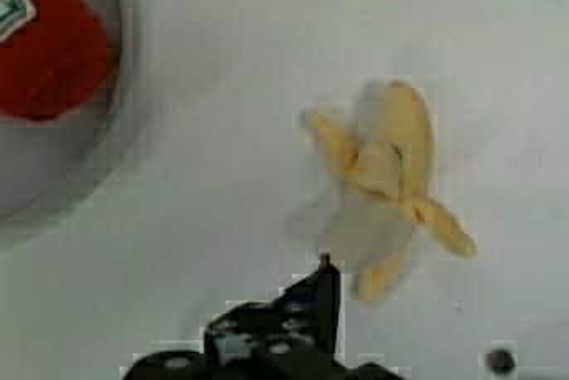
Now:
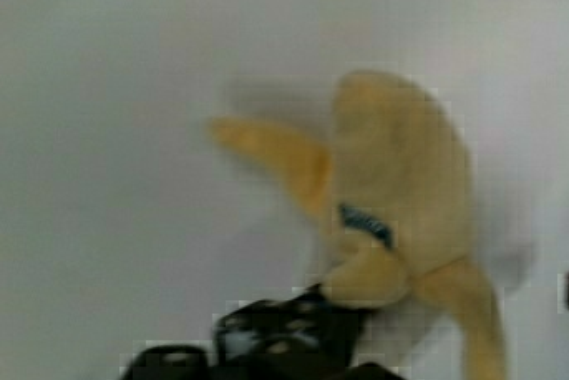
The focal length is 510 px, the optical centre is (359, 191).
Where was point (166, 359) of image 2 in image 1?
on the gripper
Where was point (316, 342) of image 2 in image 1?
on the gripper
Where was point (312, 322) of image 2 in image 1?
on the gripper
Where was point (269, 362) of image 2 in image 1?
on the gripper
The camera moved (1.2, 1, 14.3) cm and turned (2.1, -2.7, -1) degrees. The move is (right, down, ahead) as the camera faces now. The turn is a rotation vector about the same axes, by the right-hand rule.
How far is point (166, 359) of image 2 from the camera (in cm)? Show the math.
In image 1: it moves with the camera, so can't triangulate
Depth by eye: about 9.8 cm
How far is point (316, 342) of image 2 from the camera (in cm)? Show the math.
In image 1: it moves with the camera, so can't triangulate
Depth by eye: about 10.6 cm
